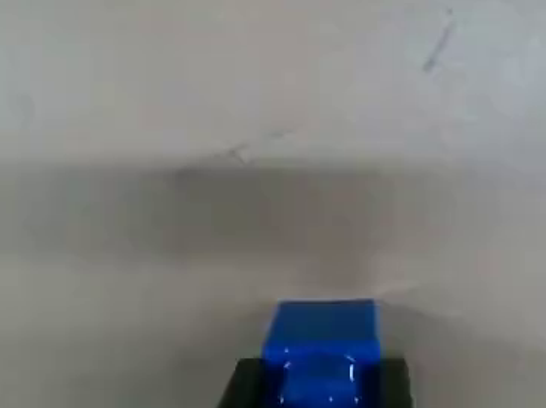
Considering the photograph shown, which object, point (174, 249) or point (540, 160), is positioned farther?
point (174, 249)

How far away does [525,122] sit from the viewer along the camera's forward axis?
0.17m

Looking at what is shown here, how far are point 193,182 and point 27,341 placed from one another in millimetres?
79

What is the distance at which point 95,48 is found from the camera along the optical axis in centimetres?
19.4

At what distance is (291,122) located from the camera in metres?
0.18

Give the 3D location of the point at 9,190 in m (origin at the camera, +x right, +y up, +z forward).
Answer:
(-0.085, 0.005, 0.205)

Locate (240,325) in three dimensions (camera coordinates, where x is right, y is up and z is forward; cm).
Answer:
(-1.0, -4.0, 19.5)

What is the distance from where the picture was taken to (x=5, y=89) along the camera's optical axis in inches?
7.92

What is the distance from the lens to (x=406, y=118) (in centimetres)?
17.7

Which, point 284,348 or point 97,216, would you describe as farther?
point 97,216

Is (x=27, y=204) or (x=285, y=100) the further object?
(x=27, y=204)

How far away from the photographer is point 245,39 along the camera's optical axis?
0.18 metres

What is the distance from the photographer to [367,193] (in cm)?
18.3

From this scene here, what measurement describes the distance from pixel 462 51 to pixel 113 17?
4.34 inches

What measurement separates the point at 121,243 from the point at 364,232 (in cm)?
7.9

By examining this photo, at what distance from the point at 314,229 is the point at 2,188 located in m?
0.10

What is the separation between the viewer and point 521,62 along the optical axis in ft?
0.55
